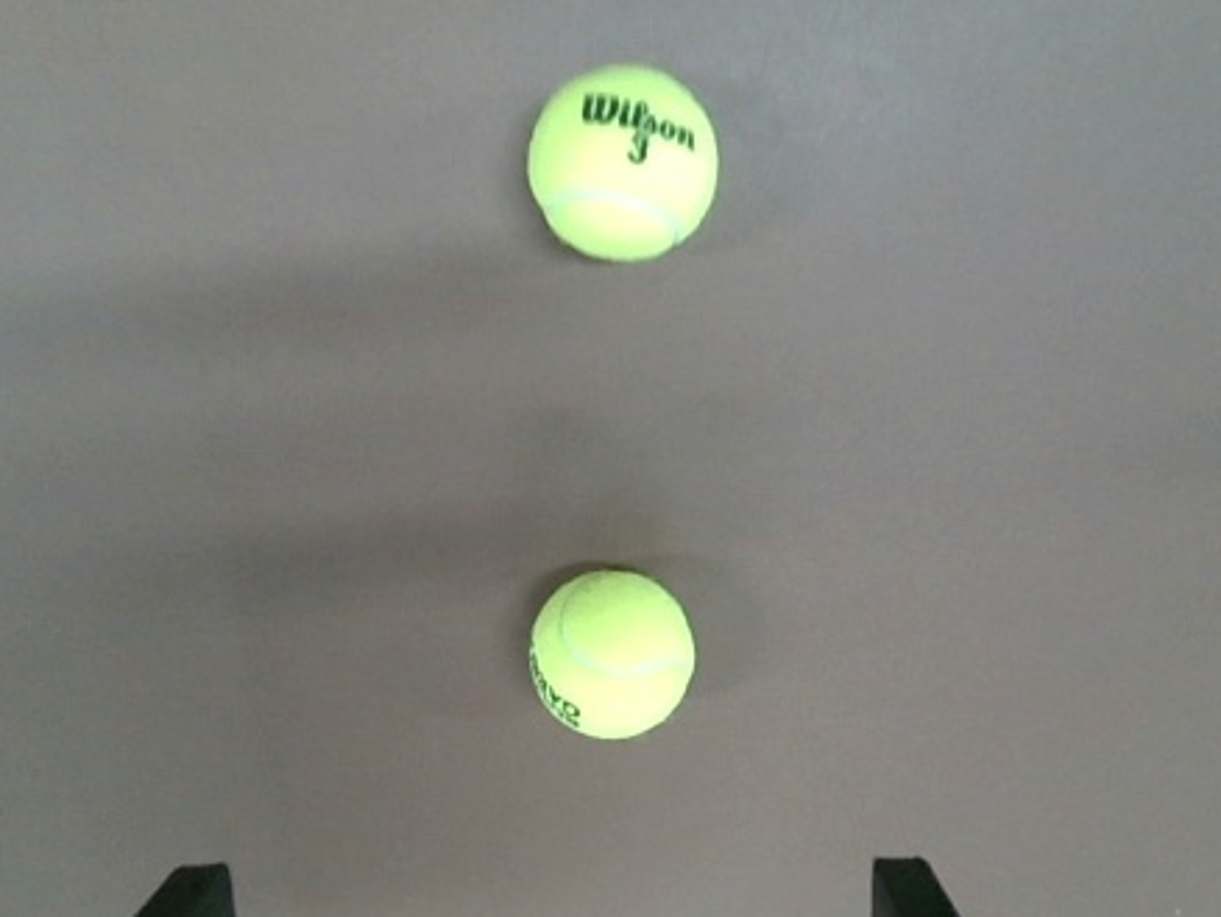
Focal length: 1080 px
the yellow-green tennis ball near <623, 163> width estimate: 7 centimetres
